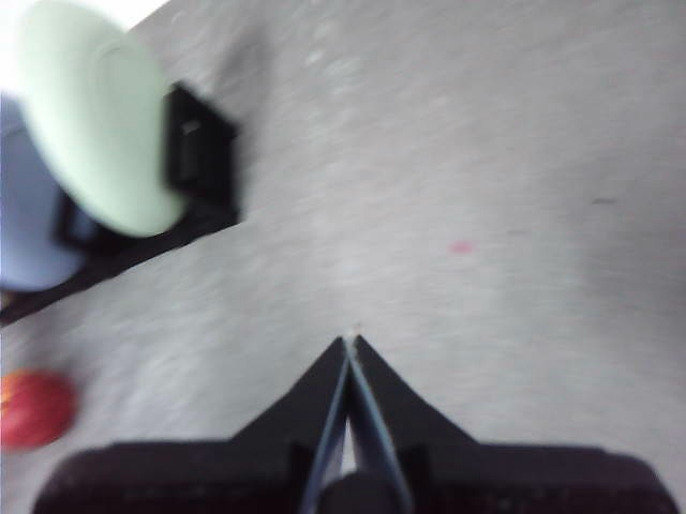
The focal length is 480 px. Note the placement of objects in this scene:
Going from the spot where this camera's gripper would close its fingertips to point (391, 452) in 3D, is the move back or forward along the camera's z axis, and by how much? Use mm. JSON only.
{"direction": "back", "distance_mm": 58}

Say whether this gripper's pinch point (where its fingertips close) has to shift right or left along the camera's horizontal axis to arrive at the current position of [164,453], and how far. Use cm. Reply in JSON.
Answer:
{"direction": "left", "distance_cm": 2.1}

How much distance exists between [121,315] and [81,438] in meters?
0.120

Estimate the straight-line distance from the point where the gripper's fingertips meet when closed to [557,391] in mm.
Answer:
184

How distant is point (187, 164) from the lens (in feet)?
1.383

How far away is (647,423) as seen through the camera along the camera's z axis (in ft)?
0.799

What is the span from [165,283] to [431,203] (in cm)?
27.9

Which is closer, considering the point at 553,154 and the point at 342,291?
the point at 553,154

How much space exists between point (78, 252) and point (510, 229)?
0.413 metres

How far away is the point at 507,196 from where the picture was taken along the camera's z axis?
1.067 ft

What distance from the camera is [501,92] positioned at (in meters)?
0.356

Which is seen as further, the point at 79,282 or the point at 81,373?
the point at 79,282

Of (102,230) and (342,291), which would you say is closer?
(342,291)

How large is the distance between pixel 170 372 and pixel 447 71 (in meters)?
0.348

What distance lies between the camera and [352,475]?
74 mm

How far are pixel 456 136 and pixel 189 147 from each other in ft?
0.767

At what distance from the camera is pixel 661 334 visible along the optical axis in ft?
0.833

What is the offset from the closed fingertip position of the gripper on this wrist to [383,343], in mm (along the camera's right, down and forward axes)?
(22, 35, 200)

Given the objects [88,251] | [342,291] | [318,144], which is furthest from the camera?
[88,251]

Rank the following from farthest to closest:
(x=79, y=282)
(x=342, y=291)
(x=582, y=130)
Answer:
(x=79, y=282) → (x=342, y=291) → (x=582, y=130)

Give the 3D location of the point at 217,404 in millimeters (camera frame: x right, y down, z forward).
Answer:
(-108, 120, 390)

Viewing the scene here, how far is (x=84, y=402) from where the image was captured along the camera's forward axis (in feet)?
1.566

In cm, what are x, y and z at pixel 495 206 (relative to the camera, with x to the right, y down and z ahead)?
(9.7, -3.3, 32.7)

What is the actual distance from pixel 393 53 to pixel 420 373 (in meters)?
0.280

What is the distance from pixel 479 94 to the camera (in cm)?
36.5

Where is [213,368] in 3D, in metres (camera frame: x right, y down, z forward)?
(-0.115, 0.095, 0.405)

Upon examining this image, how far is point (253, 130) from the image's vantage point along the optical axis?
0.492 metres
